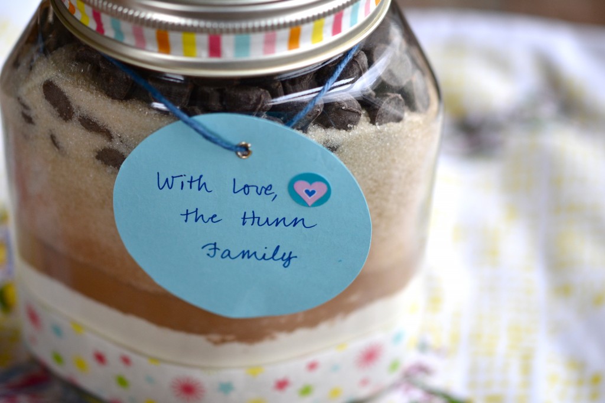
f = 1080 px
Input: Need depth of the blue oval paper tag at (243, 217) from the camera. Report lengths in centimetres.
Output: 26.2 centimetres.
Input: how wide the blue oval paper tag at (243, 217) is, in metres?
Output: Probably around 0.063 metres.
